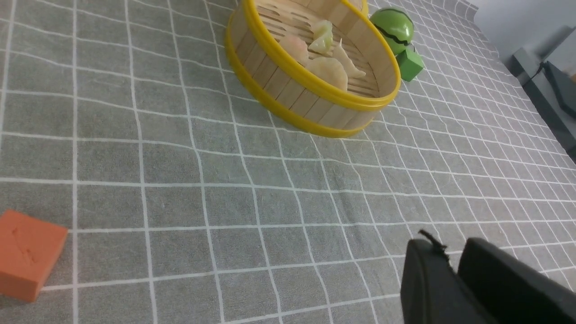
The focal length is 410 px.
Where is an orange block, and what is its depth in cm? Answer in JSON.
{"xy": [27, 254], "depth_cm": 22.8}
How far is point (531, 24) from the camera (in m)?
1.297
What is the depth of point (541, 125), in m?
0.987
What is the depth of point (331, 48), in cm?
53.4
